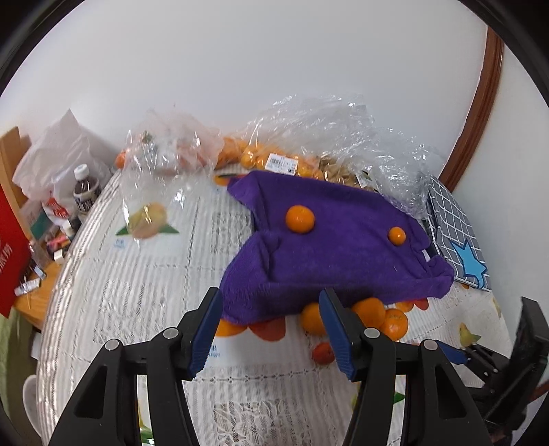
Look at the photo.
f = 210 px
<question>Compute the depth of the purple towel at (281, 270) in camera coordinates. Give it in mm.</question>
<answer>244 millimeters</answer>
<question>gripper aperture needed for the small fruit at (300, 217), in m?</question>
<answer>0.040 meters</answer>
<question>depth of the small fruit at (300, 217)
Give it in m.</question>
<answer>0.278 meters</answer>
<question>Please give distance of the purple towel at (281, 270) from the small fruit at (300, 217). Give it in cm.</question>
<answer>7.8 centimeters</answer>
